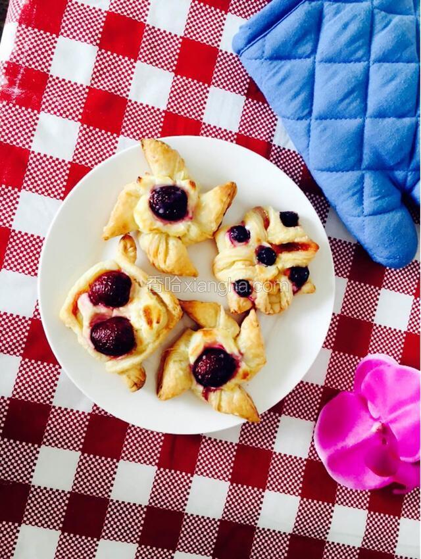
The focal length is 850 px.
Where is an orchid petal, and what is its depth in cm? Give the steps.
Pixel: (355, 444)
Edges: (328, 402), (381, 486)
Size in pixels = √((381 - 328)² + (486 - 402)²) = 99 px
True size ≈ 7.3 cm
Depth = focal length × true size / size in pixels = 850 × 7.3 / 99 = 62.7 cm
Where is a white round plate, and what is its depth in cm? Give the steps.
Pixel: (91, 249)
Edges: (43, 249), (330, 315)
Size in pixels = √((330 - 43)² + (315 - 249)²) = 294 px
True size ≈ 20.2 cm
Depth = focal length × true size / size in pixels = 850 × 20.2 / 294 = 58.4 cm
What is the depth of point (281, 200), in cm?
59.4
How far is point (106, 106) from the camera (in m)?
0.605
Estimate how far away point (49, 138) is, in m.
0.600
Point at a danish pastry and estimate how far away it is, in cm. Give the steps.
Pixel: (120, 314)
Edges: (120, 239), (135, 390)
Size in pixels = √((135 - 120)² + (390 - 239)²) = 152 px
True size ≈ 10.0 cm
Depth = focal length × true size / size in pixels = 850 × 10.0 / 152 = 55.9 cm
